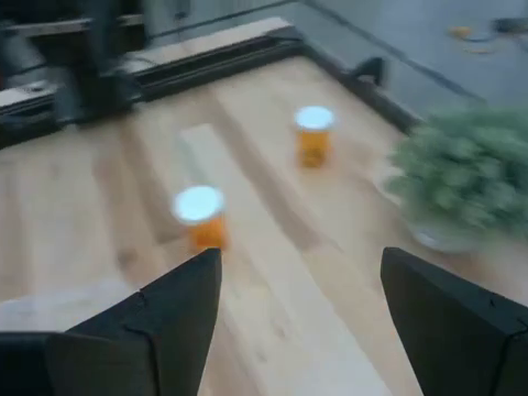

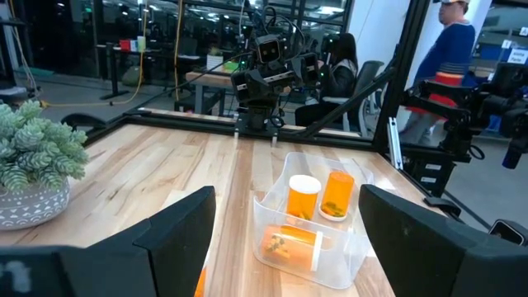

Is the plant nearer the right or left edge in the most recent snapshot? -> left
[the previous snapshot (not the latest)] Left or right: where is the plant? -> right
